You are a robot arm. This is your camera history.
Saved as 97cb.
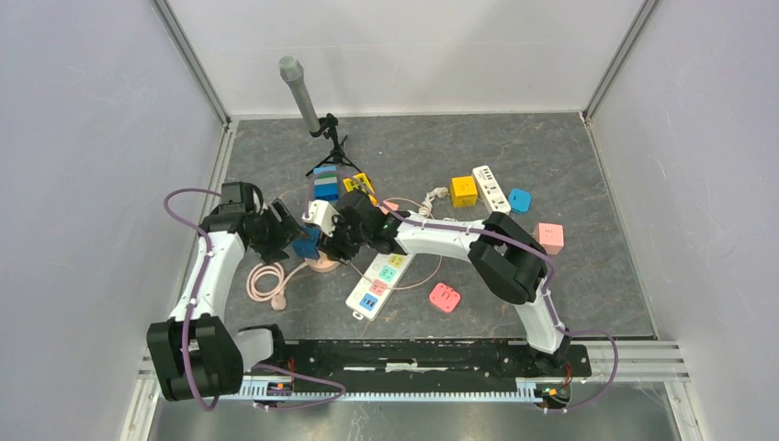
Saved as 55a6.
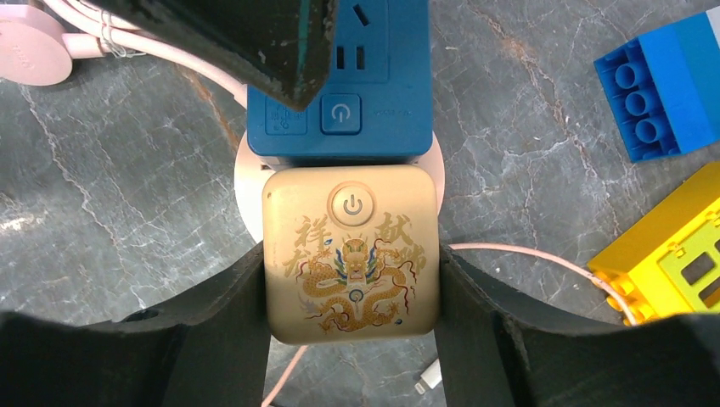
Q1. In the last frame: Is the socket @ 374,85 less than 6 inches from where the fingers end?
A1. Yes

